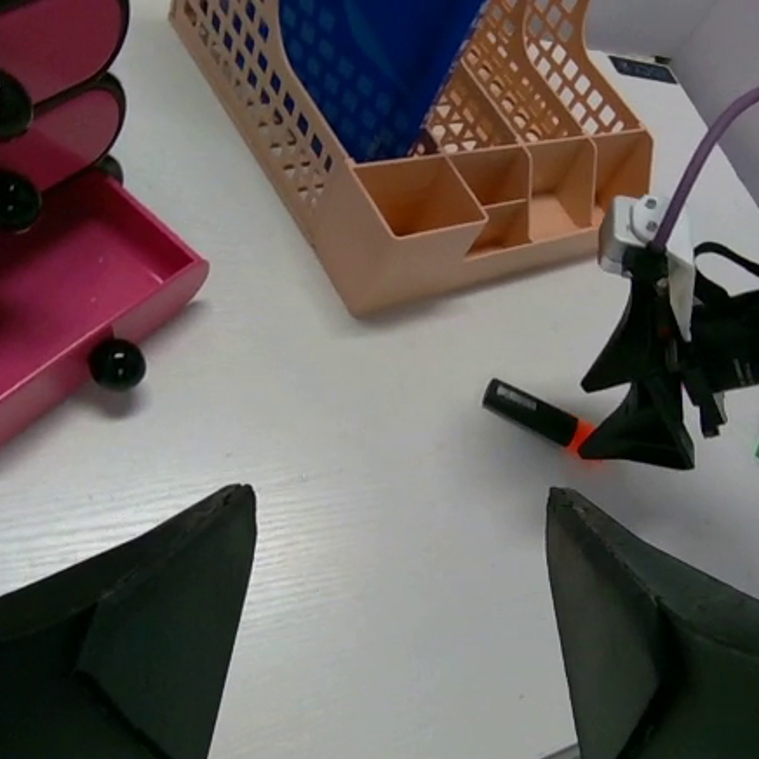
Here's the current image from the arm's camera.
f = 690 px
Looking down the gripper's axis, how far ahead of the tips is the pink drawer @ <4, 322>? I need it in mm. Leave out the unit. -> 209
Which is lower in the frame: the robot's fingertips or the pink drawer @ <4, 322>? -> the robot's fingertips
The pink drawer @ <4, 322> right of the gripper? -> no
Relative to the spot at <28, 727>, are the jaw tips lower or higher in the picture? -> higher
